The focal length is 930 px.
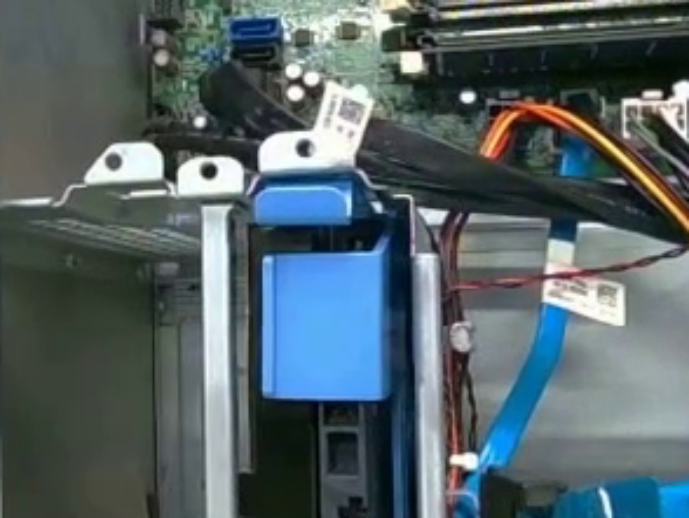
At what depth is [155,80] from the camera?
0.32m

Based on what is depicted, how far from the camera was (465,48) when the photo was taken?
27.8cm

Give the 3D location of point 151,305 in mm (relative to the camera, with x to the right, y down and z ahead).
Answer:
(-68, 16, 322)

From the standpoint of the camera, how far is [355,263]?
0.17m

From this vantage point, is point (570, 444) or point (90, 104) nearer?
point (90, 104)

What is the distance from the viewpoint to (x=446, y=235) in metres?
0.25

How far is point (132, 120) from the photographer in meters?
0.29

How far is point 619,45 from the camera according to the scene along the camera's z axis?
0.900 ft

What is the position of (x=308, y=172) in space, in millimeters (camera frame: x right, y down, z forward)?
(-7, -15, 167)

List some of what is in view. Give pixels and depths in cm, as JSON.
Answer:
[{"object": "disk", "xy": [322, 322], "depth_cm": 16.5}]

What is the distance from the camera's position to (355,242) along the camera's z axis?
0.17 metres

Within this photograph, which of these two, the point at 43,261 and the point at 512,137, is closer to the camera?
the point at 43,261

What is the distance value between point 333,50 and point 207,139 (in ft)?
0.23

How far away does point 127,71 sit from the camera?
0.29 meters

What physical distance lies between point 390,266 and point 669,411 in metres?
0.18

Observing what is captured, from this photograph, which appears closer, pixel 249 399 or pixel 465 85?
pixel 249 399

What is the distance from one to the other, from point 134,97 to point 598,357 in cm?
17.4

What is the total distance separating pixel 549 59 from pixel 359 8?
0.07 m
